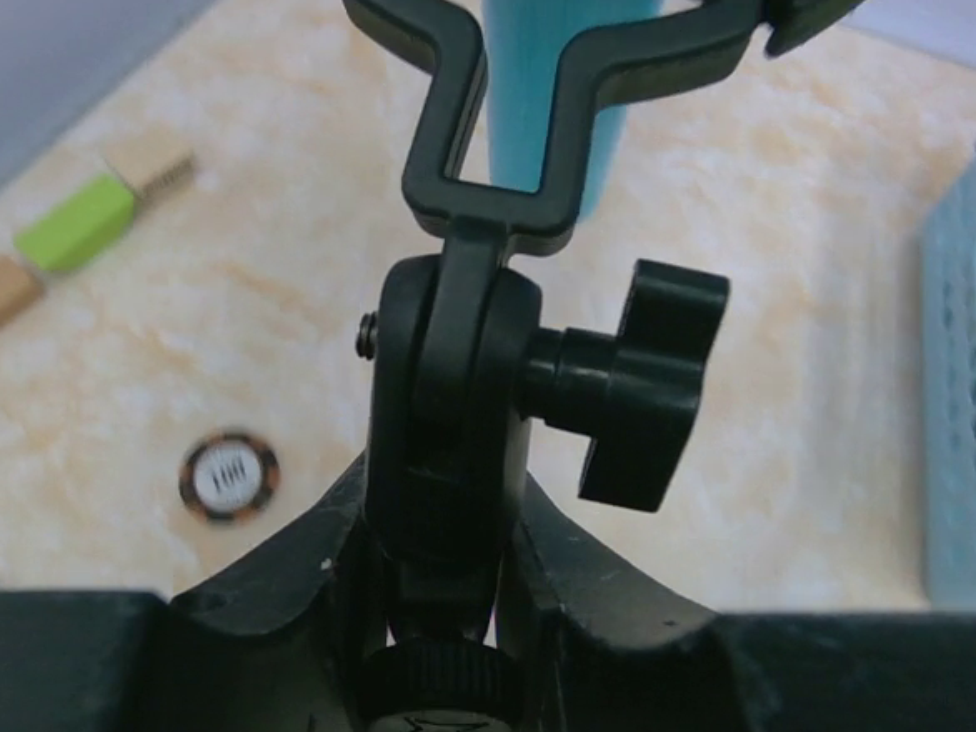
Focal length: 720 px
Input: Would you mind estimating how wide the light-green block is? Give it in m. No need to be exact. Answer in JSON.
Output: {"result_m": 0.03}
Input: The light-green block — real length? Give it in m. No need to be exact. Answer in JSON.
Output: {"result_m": 0.06}
